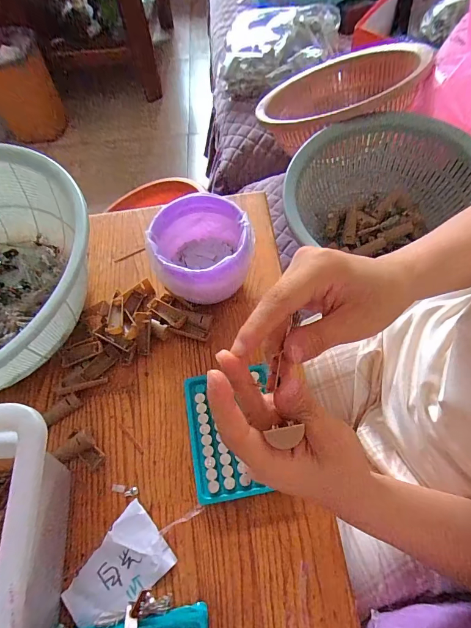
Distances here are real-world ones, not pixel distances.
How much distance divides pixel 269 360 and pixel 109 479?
25.6 centimetres

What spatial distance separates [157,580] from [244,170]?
2.430ft

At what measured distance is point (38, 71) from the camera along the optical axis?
1.365 metres

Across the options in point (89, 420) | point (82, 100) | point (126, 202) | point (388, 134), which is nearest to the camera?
point (89, 420)

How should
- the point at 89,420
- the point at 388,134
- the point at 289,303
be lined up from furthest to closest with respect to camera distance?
the point at 388,134 > the point at 89,420 > the point at 289,303

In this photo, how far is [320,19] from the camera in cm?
81.1

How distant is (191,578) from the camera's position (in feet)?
0.952

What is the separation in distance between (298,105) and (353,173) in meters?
0.265

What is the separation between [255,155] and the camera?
0.772m

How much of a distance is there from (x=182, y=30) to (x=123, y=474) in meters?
2.019

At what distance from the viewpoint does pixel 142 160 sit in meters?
1.516

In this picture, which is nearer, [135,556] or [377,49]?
[135,556]

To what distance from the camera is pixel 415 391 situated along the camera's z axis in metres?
0.348

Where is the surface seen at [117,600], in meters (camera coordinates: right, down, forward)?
(-0.106, 0.260, 0.284)

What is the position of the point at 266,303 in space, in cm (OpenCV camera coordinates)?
(1.7, -0.4, 18.5)

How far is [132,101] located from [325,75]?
1020 millimetres

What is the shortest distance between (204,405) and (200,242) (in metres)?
0.216

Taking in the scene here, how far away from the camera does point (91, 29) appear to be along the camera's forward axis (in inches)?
65.48

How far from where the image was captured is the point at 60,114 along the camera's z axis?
1471 mm

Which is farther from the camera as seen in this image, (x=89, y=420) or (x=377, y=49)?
(x=377, y=49)

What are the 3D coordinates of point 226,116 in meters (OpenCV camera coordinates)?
(-0.018, -0.436, 0.838)

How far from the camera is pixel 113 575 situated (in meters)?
0.295

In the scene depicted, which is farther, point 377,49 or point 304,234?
point 377,49
